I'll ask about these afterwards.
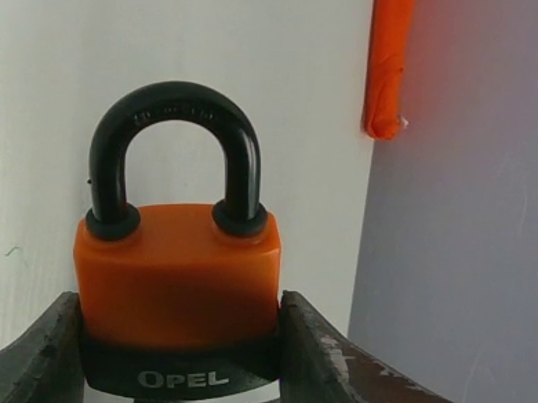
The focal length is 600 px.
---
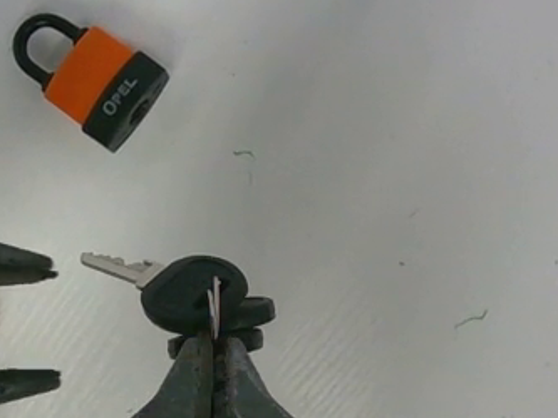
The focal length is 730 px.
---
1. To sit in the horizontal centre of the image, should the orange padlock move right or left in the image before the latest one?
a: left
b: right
b
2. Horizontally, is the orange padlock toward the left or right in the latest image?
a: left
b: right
a
